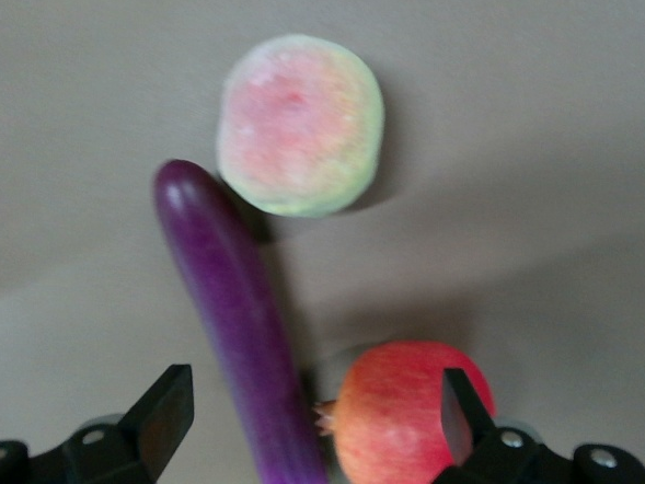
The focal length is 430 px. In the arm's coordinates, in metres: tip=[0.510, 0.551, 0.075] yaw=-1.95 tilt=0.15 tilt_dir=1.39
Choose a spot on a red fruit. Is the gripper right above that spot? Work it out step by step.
Red fruit: at (386, 426)
Where the gripper would land: (348, 309)
Gap right in the picture ≈ 0.025 m
Gap up in the picture ≈ -0.028 m
Picture right, in the arm's axes = (cos(yaw), sin(yaw)) = (cos(-1.95), sin(-1.95)) = (-0.370, -0.929)
Picture up, in the arm's axes = (-sin(yaw), cos(yaw)) = (0.929, -0.370)
Move = gap right × picture right + gap up × picture up = 0.025 × (-0.370, -0.929) + (-0.028) × (0.929, -0.370) = (-0.035, -0.013) m
Target = tip + move = (0.510, 0.551) + (-0.035, -0.013) = (0.475, 0.538) m
Distance to move = √((-0.035)² + (-0.013)²) = 0.037 m
Lined up (within 0.02 m)? 0.037 ≥ 0.02, so no
